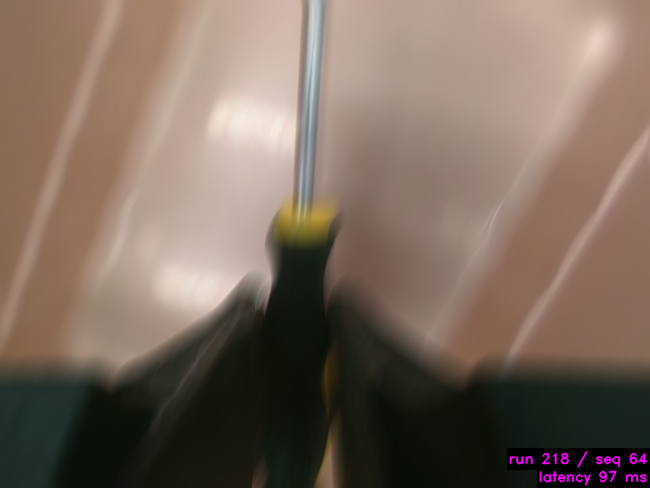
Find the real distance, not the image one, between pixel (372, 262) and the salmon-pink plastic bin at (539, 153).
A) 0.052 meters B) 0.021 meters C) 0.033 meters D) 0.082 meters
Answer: D) 0.082 meters
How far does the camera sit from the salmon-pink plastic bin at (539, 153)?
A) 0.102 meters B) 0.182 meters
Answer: B) 0.182 meters
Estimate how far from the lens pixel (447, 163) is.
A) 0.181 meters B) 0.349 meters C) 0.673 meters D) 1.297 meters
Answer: A) 0.181 meters
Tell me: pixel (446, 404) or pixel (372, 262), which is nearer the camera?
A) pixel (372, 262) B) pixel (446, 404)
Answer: B) pixel (446, 404)
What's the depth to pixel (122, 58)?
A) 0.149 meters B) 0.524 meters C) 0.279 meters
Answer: A) 0.149 meters
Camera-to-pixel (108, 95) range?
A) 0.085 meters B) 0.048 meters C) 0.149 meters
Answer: C) 0.149 meters
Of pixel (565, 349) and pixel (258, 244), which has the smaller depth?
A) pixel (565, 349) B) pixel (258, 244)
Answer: A) pixel (565, 349)
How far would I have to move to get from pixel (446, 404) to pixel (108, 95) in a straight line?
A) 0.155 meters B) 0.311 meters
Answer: A) 0.155 meters
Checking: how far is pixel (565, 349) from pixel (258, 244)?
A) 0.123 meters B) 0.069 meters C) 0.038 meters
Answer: A) 0.123 meters
